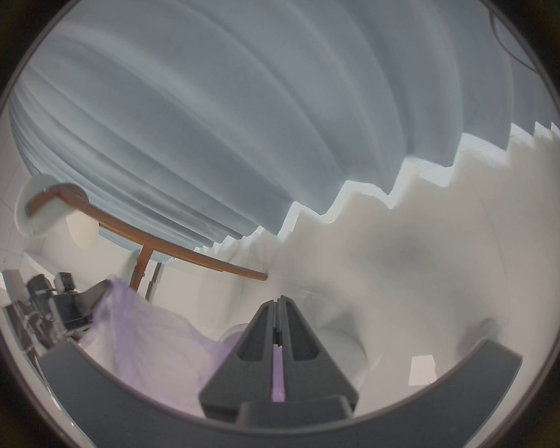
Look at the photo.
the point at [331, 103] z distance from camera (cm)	22
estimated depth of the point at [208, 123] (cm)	32
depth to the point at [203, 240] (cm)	82
